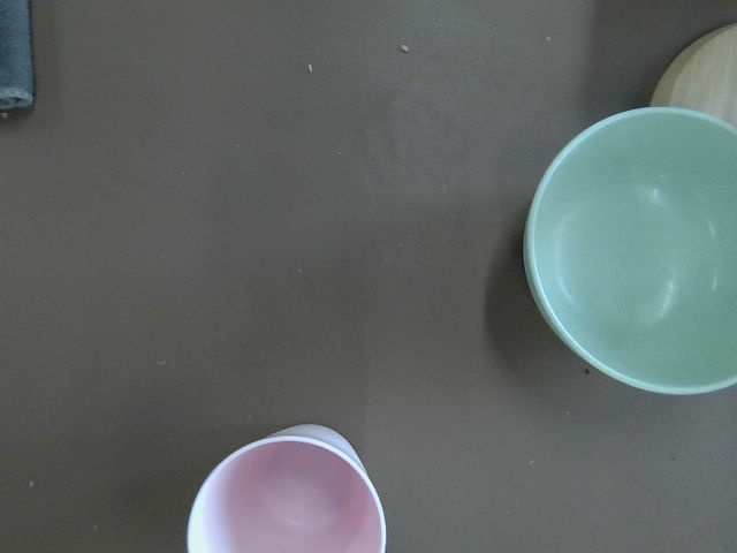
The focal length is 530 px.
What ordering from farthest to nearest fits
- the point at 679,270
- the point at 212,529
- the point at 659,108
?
the point at 679,270
the point at 659,108
the point at 212,529

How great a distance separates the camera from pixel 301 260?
0.992 feet

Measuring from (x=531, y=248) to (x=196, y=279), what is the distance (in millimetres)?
182

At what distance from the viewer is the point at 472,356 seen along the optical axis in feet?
0.976

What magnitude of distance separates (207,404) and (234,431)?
0.021 m

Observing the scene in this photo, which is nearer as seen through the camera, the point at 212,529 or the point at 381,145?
the point at 212,529

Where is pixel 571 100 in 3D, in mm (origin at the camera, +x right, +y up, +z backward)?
(119, 102, -313)

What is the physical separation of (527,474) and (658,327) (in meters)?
0.105

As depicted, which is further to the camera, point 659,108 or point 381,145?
point 381,145

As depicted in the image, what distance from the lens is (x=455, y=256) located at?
30.3 cm

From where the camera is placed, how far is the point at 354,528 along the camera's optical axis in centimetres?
26.4

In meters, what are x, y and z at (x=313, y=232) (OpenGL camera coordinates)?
(-0.032, 0.024, -0.304)

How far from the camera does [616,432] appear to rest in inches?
11.56

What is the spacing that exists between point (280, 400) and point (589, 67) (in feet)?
0.865

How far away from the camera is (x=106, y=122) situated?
1.016ft

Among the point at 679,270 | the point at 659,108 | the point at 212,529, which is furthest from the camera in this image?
the point at 679,270

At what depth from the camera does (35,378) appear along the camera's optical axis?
29.4 centimetres

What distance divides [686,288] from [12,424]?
0.375 metres

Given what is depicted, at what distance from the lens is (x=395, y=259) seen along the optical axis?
303 mm

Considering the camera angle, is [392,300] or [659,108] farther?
[392,300]

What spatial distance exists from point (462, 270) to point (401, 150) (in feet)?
0.256

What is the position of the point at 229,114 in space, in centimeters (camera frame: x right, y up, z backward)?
(-8.2, 9.3, -31.1)

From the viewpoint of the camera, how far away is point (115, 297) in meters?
0.299
